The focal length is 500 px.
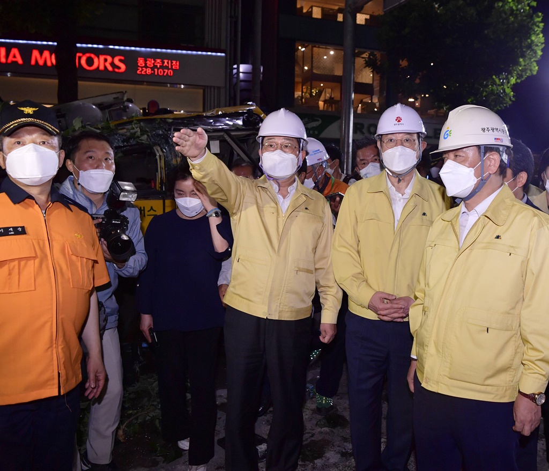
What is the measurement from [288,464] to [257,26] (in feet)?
61.6

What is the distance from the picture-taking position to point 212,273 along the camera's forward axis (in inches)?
147

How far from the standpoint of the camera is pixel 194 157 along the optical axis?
291cm

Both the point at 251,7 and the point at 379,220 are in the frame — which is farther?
the point at 251,7

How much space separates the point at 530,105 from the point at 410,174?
954 inches

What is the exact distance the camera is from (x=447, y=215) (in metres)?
2.78

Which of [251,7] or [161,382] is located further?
[251,7]

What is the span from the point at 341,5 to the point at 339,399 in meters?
21.1

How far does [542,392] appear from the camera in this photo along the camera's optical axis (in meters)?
2.29

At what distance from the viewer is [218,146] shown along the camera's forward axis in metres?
7.13

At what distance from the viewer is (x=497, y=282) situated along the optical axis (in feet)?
7.88

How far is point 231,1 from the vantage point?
19.1 metres

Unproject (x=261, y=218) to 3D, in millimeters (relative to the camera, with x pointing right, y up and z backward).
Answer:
(-84, 117, -3359)

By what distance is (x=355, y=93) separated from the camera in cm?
2350

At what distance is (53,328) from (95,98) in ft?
27.6

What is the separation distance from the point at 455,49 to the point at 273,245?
1669 cm

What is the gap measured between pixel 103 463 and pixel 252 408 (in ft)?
3.92

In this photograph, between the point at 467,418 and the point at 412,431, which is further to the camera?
the point at 412,431

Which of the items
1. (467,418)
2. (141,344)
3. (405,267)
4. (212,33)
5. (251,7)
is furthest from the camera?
(251,7)

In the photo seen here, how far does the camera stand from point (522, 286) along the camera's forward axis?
94.1 inches

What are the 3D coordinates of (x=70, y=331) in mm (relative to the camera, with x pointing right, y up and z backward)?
(-1032, -487, -2533)

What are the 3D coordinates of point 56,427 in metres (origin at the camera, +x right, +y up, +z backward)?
(-1.09, -0.95, -2.49)

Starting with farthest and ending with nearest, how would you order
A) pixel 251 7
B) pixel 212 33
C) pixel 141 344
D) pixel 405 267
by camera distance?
pixel 251 7, pixel 212 33, pixel 141 344, pixel 405 267
